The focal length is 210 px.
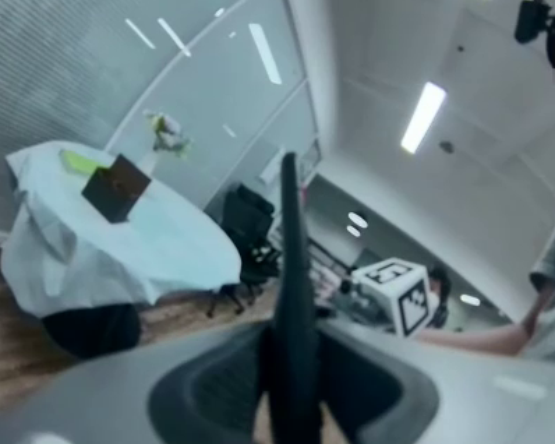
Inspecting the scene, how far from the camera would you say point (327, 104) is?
2653 mm

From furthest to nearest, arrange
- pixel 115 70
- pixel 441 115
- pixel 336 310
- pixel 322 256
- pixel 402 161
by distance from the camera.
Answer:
pixel 322 256, pixel 402 161, pixel 441 115, pixel 115 70, pixel 336 310

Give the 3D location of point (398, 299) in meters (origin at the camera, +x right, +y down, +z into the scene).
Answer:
(0.113, 0.074, 0.175)

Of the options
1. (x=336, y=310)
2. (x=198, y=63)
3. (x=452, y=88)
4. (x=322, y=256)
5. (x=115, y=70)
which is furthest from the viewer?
(x=322, y=256)

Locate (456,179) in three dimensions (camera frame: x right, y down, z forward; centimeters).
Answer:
(288.5, -68.1, 270.2)

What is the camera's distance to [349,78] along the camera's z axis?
8.366 feet

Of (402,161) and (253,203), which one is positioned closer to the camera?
(253,203)

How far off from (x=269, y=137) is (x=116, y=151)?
1.550 meters

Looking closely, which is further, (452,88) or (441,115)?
(441,115)

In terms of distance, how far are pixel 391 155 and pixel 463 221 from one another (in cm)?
182.8

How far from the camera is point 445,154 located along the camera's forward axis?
2.579 meters

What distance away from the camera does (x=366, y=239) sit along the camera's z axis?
4.204 metres

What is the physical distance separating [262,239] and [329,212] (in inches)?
92.97

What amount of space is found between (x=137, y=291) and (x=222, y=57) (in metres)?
1.489

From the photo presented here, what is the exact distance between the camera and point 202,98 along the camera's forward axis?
1.315m

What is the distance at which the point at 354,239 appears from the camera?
4269 mm

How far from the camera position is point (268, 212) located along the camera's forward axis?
2688 millimetres

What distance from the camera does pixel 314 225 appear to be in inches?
176.83

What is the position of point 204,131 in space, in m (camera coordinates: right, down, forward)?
(-0.578, -0.701, 1.529)

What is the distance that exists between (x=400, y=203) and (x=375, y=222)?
84.7 cm

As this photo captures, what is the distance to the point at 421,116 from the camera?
1.862 meters

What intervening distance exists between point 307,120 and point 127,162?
2.494 m

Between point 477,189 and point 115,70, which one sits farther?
point 477,189
